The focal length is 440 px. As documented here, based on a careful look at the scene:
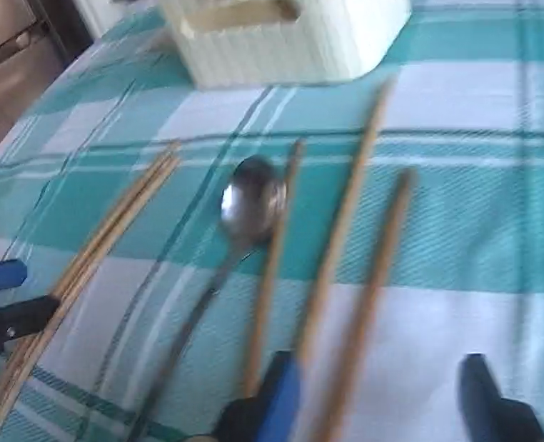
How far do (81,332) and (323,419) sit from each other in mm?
143

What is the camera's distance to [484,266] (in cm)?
15.7

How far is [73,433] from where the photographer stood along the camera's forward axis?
0.177m

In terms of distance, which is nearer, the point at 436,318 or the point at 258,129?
the point at 436,318

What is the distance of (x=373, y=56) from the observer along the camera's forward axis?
275 millimetres

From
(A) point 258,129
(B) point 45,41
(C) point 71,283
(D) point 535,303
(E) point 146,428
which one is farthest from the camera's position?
(B) point 45,41

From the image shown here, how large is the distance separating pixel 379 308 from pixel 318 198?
0.234 feet

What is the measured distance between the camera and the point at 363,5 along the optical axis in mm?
250

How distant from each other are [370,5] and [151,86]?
0.225 metres

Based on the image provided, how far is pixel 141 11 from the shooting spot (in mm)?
667

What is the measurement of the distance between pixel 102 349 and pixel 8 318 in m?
0.061

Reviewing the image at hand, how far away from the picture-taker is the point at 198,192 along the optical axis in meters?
0.256

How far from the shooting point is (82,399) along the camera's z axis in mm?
188

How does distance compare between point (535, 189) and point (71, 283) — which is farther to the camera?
point (71, 283)

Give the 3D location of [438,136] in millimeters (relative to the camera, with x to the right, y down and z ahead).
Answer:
(86, -45, 215)

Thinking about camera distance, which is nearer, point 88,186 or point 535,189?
point 535,189

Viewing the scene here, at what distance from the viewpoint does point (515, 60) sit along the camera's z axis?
240mm

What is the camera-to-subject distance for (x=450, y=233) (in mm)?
174

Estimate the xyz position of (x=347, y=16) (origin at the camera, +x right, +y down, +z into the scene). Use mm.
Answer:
(40, -126, 247)

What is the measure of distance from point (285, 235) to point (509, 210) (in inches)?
4.07

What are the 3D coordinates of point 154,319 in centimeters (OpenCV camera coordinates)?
(-5.8, 4.6, 20.3)

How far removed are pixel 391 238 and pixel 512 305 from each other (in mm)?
60

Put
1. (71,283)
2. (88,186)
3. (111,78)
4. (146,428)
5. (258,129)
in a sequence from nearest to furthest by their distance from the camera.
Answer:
1. (146,428)
2. (71,283)
3. (258,129)
4. (88,186)
5. (111,78)
